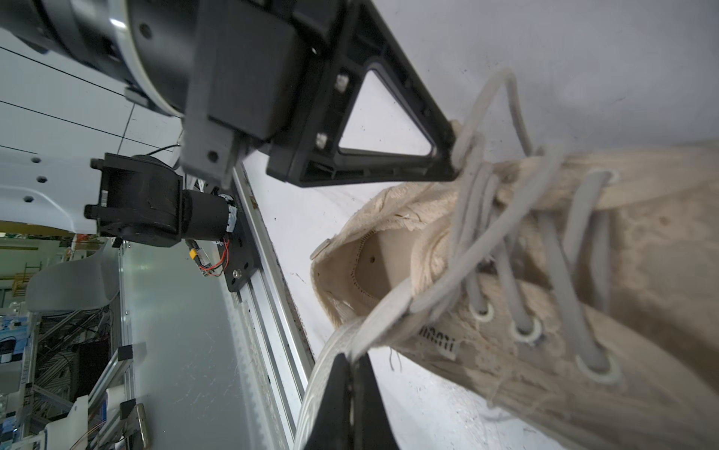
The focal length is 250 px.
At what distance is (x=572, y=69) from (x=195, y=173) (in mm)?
212

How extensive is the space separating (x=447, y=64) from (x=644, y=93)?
0.387 feet

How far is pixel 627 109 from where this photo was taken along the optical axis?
137 mm

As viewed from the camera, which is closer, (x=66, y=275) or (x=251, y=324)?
(x=251, y=324)

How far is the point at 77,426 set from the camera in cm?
67.9

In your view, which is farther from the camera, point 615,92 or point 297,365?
point 297,365

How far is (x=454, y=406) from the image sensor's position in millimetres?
174

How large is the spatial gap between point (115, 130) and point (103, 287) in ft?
4.382

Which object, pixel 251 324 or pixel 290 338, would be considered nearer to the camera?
pixel 290 338

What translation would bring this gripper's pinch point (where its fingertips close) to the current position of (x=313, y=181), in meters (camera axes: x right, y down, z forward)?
(-0.015, -0.067, 0.008)

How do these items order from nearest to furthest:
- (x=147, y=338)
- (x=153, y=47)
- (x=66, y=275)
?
1. (x=153, y=47)
2. (x=147, y=338)
3. (x=66, y=275)

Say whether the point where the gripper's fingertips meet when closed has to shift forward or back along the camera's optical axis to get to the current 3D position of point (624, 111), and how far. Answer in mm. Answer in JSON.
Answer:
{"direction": "forward", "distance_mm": 43}

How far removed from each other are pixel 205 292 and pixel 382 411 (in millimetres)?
412

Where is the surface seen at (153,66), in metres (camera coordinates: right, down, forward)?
(-0.059, -0.044, 0.075)

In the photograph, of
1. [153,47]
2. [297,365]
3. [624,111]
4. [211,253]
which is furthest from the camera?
[211,253]

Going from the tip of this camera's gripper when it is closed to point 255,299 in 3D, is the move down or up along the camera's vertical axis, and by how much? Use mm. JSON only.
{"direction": "down", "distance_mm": 40}

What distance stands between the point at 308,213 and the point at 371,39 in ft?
0.690

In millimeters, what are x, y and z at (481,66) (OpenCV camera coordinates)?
(98, -109, 186)

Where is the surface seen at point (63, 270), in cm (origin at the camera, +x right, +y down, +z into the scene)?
(-150.1, 22.4, 131.7)

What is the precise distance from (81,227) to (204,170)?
277 mm

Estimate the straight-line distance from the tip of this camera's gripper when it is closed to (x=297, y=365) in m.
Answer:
0.203

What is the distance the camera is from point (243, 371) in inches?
12.66

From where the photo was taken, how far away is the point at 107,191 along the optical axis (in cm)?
24.4

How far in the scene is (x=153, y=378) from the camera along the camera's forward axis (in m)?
0.489

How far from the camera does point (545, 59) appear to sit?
16.3 cm

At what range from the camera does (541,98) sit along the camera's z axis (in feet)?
0.531

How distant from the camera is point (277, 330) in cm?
29.3
